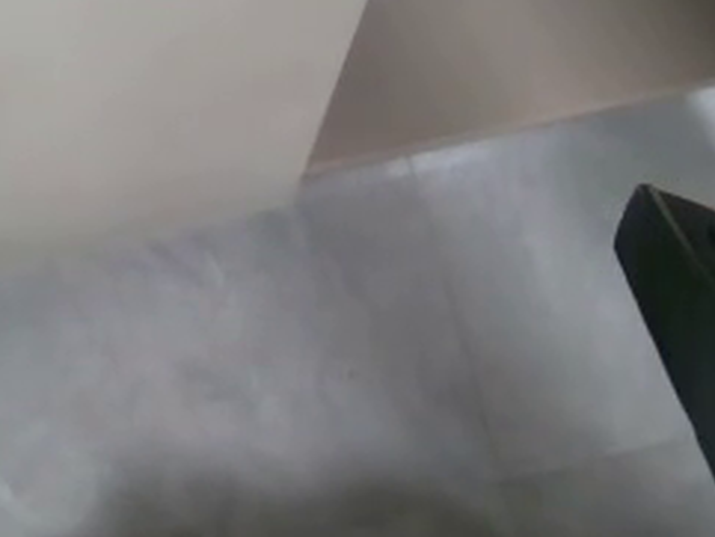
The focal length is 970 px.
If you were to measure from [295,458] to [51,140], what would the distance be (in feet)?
1.18

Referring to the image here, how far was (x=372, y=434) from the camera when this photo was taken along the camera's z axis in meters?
0.77

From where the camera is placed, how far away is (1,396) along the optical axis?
2.351ft

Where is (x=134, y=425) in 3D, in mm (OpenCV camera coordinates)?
(-172, 122, 732)

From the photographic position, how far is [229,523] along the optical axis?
0.73 metres

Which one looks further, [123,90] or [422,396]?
[422,396]

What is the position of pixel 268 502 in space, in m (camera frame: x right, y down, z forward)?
(-0.069, 0.179, 0.737)

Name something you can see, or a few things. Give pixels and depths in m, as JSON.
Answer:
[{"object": "grey floor", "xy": [229, 407], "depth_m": 0.750}]

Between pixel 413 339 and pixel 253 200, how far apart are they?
20.3 cm

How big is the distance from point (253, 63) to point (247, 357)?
1.147ft

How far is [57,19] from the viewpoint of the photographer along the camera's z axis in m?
0.36

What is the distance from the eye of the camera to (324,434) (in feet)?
2.49

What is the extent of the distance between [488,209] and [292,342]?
199 millimetres

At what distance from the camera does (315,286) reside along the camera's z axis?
78.8 cm

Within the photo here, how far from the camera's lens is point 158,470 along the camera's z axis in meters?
0.73

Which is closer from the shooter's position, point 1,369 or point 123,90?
point 123,90

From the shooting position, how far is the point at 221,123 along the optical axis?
0.52m
